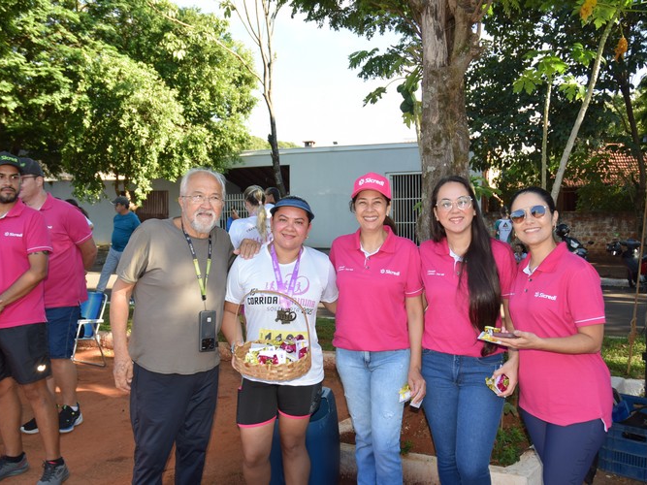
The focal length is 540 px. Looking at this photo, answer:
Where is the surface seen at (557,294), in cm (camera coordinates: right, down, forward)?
(115, 26, 266)

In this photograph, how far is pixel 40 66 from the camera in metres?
16.0

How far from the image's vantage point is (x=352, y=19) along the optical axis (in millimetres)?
6387

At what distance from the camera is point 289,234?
3.14 meters

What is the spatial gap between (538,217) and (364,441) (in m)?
1.66

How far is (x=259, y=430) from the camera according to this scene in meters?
3.06

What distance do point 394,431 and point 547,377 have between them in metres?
0.93

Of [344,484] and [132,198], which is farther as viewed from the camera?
[132,198]

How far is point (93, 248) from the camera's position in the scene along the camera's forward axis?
5.10 metres

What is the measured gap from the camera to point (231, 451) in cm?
453

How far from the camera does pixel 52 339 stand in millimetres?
4724

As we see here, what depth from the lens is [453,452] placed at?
3020 mm

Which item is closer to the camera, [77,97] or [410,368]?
[410,368]

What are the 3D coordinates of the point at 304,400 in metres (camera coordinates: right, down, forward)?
(-0.11, 0.92, 3.13)

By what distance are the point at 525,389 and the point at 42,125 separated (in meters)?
18.7

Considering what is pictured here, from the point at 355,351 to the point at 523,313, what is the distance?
98cm

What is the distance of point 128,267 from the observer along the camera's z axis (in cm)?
300

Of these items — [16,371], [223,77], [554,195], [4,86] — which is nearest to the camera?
[16,371]

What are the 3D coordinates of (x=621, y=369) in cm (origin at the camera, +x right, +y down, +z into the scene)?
(342, 146, 618)

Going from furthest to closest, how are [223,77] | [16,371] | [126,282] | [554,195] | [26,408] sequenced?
[223,77] > [26,408] > [554,195] > [16,371] > [126,282]

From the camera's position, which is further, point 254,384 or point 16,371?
point 16,371

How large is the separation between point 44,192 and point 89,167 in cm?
1499

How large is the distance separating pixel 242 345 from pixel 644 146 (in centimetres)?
2002
